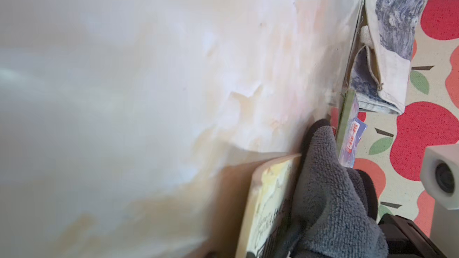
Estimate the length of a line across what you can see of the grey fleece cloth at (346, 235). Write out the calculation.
True span ≈ 5.0 cm
Edges: (304, 232), (384, 238)
Span in pixels = √((384 - 304)² + (238 - 232)²) = 80 px
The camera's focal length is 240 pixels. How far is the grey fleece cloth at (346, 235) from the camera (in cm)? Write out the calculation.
Depth = focal length · true span / span in pixels = 240 · 5.0 / 80 = 15.0 cm
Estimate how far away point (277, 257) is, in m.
0.14
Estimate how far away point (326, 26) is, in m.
0.20
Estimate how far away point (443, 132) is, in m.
0.58
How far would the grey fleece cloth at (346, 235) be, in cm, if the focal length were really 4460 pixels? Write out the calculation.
Depth = focal length · true span / span in pixels = 4460 · 5.0 / 80 = 278.8 cm
